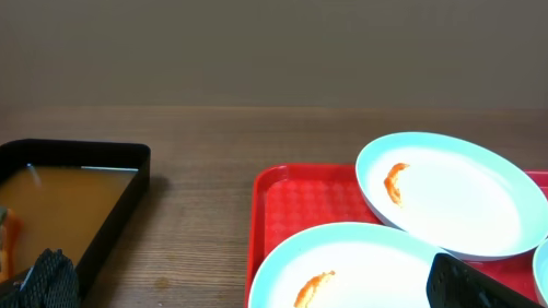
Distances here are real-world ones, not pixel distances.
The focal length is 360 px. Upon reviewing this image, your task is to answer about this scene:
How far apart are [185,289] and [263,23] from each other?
407 millimetres

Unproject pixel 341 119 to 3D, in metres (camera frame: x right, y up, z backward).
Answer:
(0.107, 0.055, -0.574)

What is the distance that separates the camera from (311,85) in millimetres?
599

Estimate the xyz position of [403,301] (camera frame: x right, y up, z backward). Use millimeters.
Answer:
(100, -115, -283)

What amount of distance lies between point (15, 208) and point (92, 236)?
4.17 inches

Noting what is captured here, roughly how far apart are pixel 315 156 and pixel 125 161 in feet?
0.787

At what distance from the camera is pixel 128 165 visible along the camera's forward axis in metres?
0.418

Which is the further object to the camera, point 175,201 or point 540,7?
point 540,7

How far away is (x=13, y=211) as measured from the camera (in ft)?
1.151

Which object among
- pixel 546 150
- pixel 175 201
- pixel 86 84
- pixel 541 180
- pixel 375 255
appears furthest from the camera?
pixel 86 84

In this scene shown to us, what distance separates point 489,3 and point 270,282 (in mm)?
527

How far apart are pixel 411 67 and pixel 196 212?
428 mm

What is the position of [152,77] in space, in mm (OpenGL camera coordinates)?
(-204, 129, -581)

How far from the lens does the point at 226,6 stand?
52.7 centimetres

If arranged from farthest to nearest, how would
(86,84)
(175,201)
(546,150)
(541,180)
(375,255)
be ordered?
1. (86,84)
2. (546,150)
3. (541,180)
4. (175,201)
5. (375,255)

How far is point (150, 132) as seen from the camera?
51.8 cm

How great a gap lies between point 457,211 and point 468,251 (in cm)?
6.9

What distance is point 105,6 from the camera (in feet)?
1.707

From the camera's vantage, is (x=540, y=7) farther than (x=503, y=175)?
Yes

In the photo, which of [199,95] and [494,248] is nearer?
[494,248]

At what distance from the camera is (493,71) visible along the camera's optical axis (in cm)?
59.9

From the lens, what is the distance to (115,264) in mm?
304

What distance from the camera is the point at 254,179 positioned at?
0.425 meters
